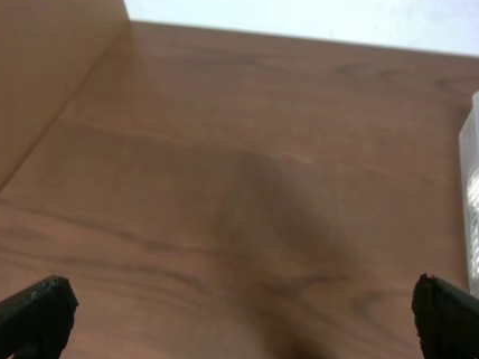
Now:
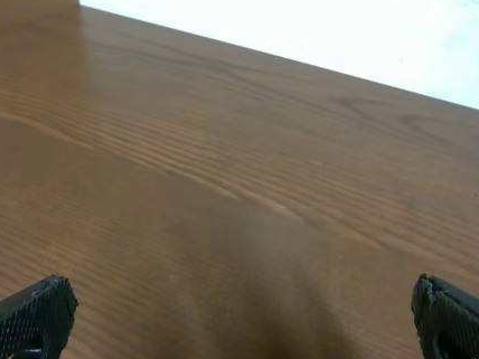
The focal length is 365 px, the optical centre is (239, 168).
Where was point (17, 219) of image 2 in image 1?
[177, 193]
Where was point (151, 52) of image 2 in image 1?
[198, 57]
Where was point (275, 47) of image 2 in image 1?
[284, 31]
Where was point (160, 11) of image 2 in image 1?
[193, 18]
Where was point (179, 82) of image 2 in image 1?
[226, 80]
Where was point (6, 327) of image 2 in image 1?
on the gripper
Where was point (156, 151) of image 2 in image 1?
[229, 138]
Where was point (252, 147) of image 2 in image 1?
[283, 122]
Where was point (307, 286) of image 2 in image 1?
[326, 199]
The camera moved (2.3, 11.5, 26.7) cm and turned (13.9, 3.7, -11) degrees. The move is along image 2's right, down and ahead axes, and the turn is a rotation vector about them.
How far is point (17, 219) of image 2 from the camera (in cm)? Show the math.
Same point in image 1: (177, 193)
Lens distortion: small
Without the rotation = (177, 193) rotated by (-13.9, -3.7, 11) degrees = (137, 270)
Parallax in x = 137 − 17 = 120 px
Pixels from centre = 137 − 239 = -102 px
Depth = (focal length × move right − pixels from centre × move ahead) / parallax = (365 × 2.3 − (-102) × 26.7) / 120 = (839.5 − (-2723.4)) / 120 = 3562.9 / 120 = 29.7 cm
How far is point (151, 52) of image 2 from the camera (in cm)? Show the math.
Same point in image 1: (198, 57)
Lens distortion: small
Without the rotation = (198, 57) rotated by (-13.9, -3.7, 11) degrees = (189, 140)
Parallax in y = 140 − 52 = 88 px
Pixels from centre = 140 − 168 = -28 px
Depth = (focal length × move down − pixels from centre × move ahead) / parallax = (365 × 11.5 − (-28) × 26.7) / 88 = (4197.5 − (-747.6)) / 88 = 4945.1 / 88 = 56.2 cm
